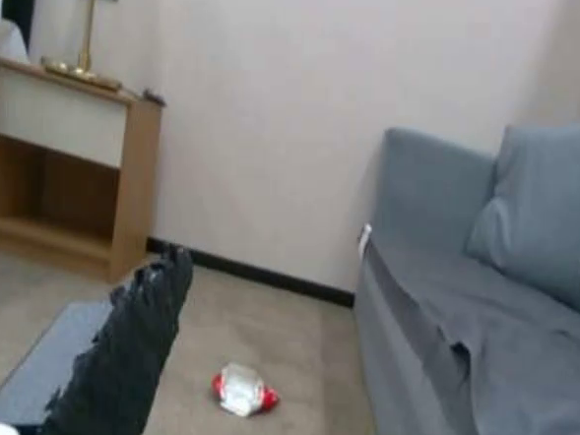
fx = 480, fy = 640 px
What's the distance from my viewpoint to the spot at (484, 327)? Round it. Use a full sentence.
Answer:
The scene depth at the spot at (484, 327) is 78 centimetres.
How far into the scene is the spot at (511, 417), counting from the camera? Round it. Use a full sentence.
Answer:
The spot at (511, 417) is at a depth of 52 centimetres.
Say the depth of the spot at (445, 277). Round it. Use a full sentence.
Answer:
The spot at (445, 277) has a depth from the camera of 117 centimetres.
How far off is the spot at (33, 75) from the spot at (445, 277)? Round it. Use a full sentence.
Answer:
The distance separating the spot at (445, 277) and the spot at (33, 75) is roughly 125 centimetres.
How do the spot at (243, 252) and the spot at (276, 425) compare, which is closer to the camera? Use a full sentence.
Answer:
Between the spot at (243, 252) and the spot at (276, 425), the lens is nearest to the spot at (276, 425).
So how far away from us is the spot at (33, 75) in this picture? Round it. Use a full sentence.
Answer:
From the look of it, the spot at (33, 75) is 152 centimetres from the camera.
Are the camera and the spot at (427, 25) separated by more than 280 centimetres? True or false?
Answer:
false
